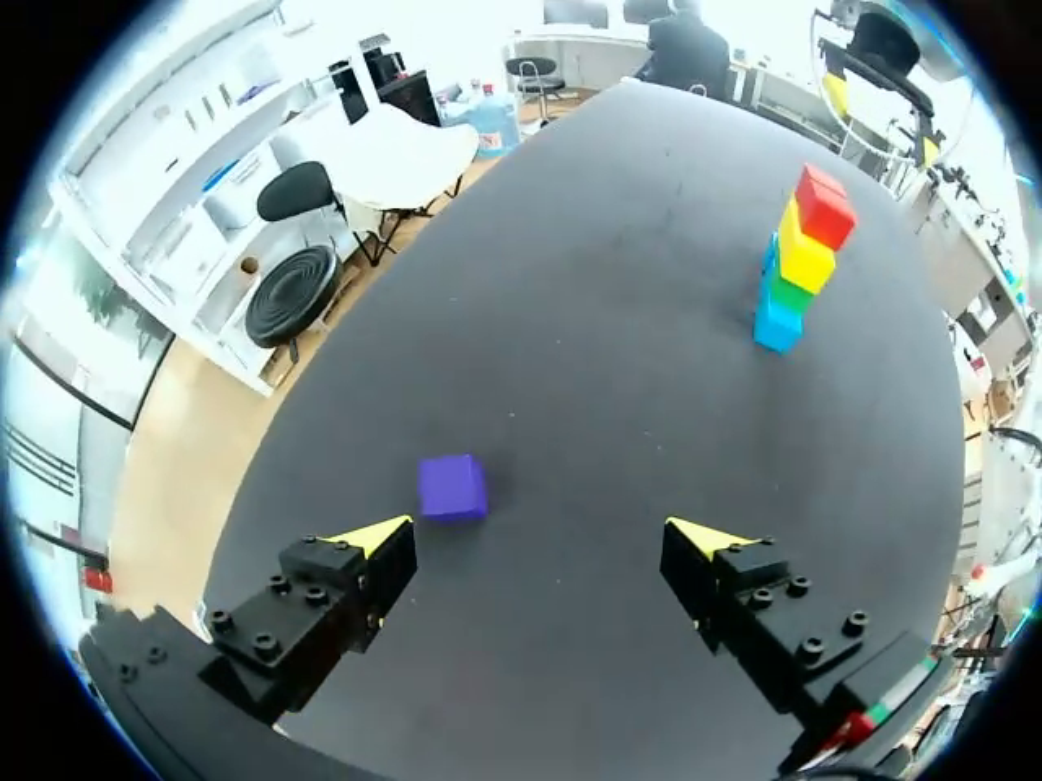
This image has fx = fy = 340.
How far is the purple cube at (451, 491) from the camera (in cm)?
18.6
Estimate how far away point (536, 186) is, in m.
0.32
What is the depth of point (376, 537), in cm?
8.5
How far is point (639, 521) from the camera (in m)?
0.19
